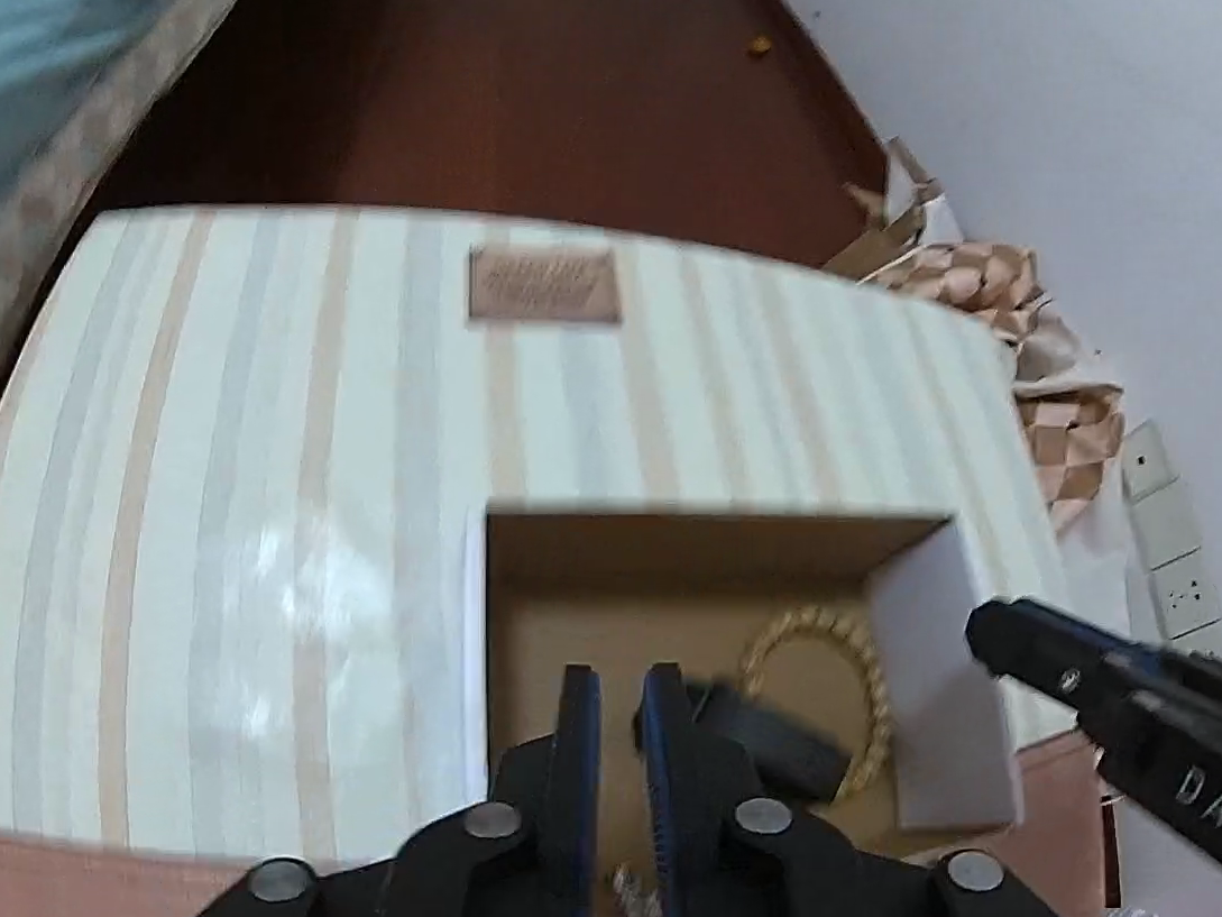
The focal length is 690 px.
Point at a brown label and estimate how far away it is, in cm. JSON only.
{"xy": [520, 286], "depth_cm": 32.5}
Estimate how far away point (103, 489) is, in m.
0.236
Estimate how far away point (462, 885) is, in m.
0.062
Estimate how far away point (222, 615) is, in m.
0.230
